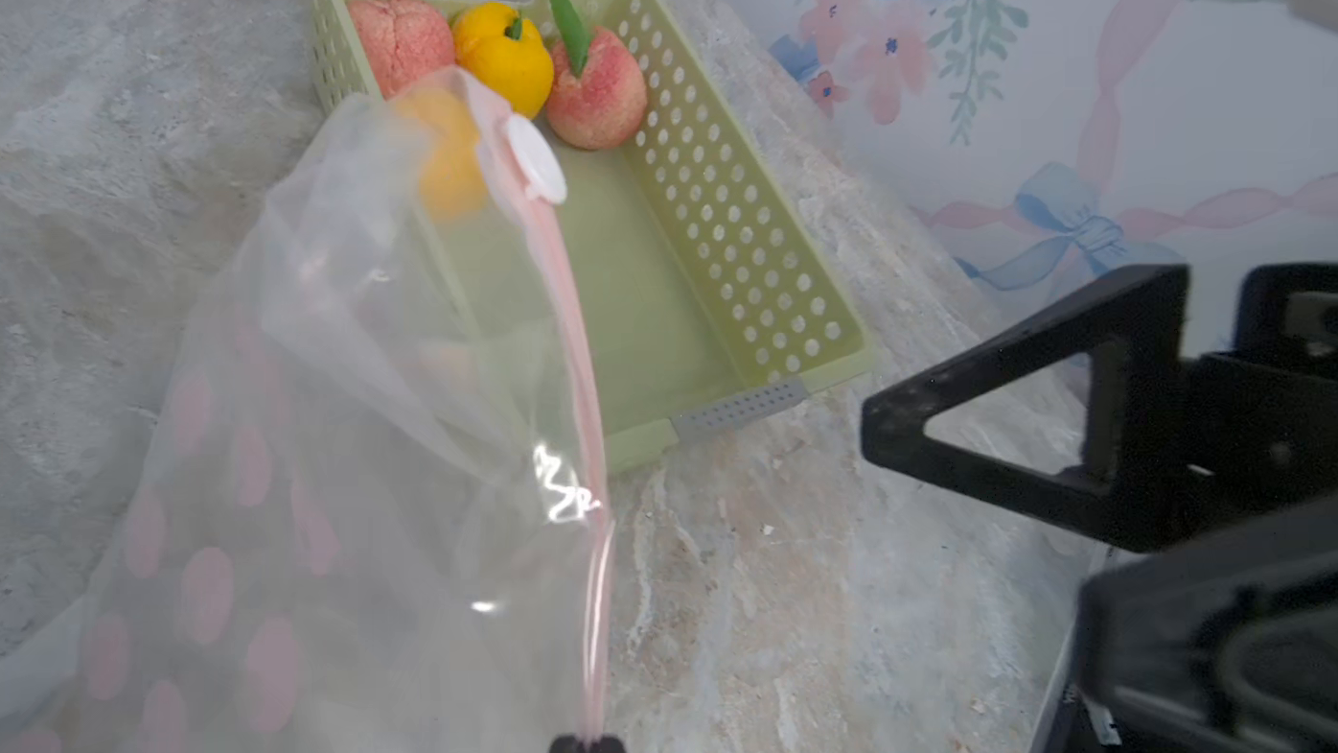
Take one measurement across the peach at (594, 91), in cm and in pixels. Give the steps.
Real size ≈ 6.3 cm
Edge pixels: (545, 110), (641, 74)
Size in the image = √((641 - 545)² + (110 - 74)²) = 103 px
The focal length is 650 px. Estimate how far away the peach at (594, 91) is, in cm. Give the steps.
Distance from the camera = focal length · real size / size in the image = 650 · 6.3 / 103 = 39.8 cm
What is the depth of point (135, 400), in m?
0.258
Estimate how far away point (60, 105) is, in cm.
30.3
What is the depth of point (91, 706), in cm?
21.1
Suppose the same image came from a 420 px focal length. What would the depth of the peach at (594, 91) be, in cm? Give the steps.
Distance from the camera = focal length · real size / size in the image = 420 · 6.3 / 103 = 25.7 cm
